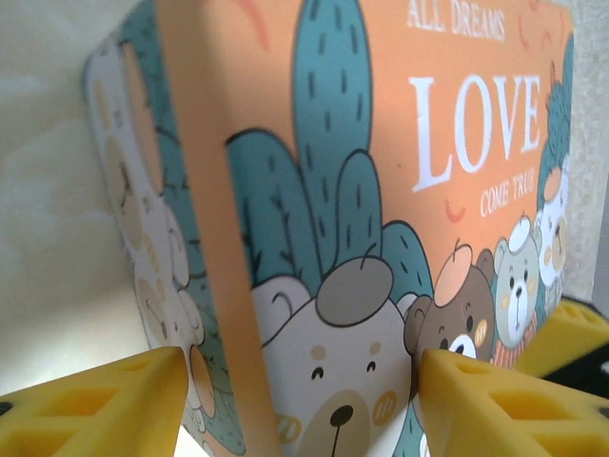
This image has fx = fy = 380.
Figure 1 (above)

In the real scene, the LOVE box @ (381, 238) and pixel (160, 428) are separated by 6.0 centimeters, point to point.
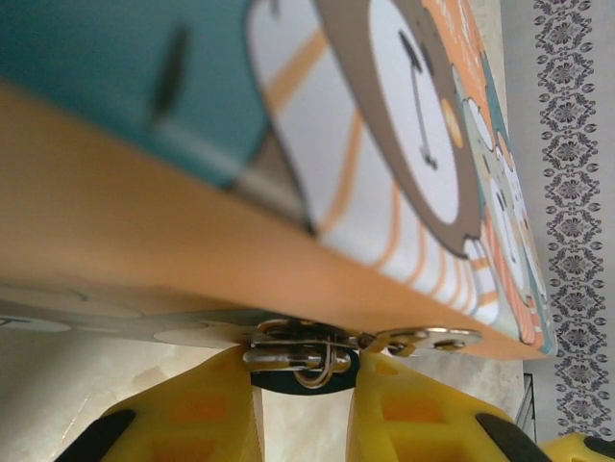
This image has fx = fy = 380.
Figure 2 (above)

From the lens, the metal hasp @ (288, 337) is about 7.8 centimeters away.
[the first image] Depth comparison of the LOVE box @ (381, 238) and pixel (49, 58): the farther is pixel (49, 58).
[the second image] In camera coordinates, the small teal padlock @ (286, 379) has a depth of 8.3 centimeters.
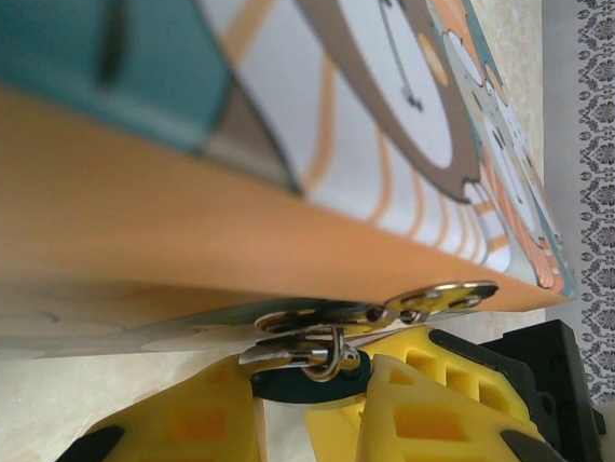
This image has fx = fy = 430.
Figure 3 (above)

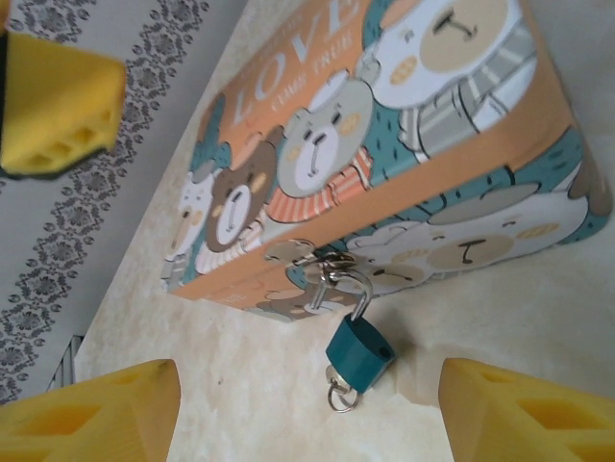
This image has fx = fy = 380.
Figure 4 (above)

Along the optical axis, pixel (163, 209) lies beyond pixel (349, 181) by 38.8 centimeters.
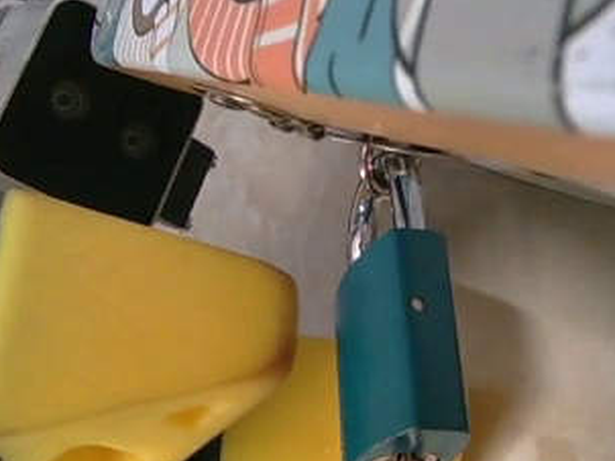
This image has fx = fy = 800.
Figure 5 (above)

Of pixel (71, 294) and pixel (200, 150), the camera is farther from pixel (200, 150).
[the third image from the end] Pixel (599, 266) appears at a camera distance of 61.0 centimeters.
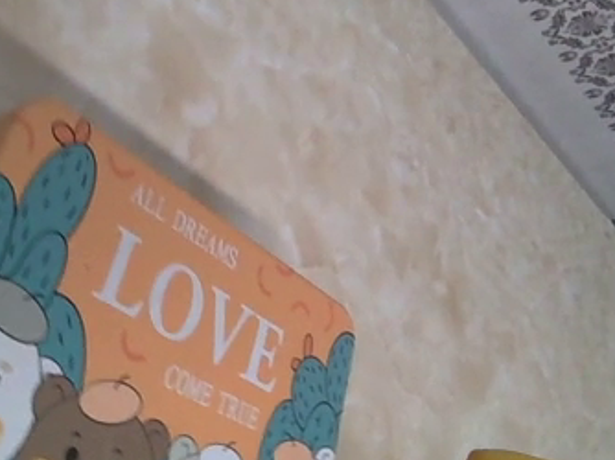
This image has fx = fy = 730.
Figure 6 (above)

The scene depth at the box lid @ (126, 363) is 21.6 centimeters.
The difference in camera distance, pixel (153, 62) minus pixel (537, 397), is -27.9 centimeters.
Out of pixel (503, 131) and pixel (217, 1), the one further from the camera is pixel (503, 131).
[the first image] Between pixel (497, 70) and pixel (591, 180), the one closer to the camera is pixel (497, 70).
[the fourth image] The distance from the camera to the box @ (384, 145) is 9.8 centimeters.
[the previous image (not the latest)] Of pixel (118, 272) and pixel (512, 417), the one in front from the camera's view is pixel (118, 272).
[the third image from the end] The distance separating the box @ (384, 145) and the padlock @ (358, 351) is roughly 8.4 centimeters.
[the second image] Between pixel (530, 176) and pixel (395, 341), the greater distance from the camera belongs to pixel (530, 176).
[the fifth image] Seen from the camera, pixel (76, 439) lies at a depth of 9.4 centimeters.
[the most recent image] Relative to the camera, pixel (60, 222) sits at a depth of 20.6 centimeters.
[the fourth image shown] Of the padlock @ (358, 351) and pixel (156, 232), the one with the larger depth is pixel (156, 232).
